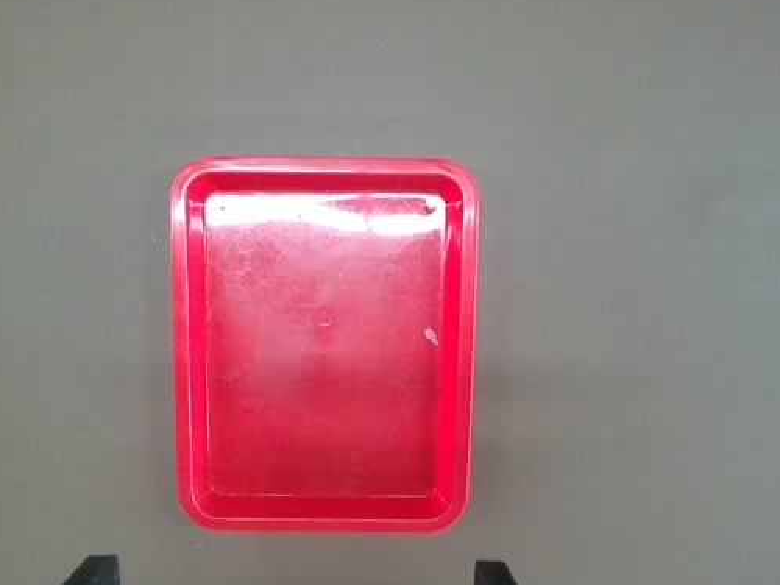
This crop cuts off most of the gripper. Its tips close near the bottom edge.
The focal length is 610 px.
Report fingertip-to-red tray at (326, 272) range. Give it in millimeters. 409
